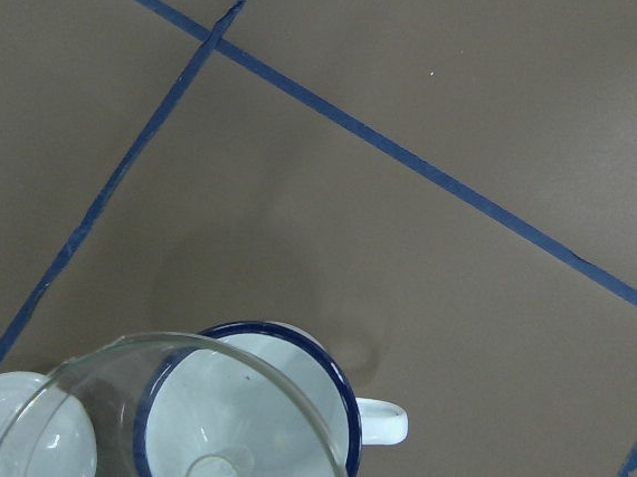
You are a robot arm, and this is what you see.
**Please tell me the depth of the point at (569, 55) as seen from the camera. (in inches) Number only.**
14.7

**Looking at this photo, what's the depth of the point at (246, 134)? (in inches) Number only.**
14.5

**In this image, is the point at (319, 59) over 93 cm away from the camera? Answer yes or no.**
no

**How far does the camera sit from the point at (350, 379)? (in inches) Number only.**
13.8

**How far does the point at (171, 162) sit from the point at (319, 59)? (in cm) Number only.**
12.8

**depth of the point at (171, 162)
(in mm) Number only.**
366

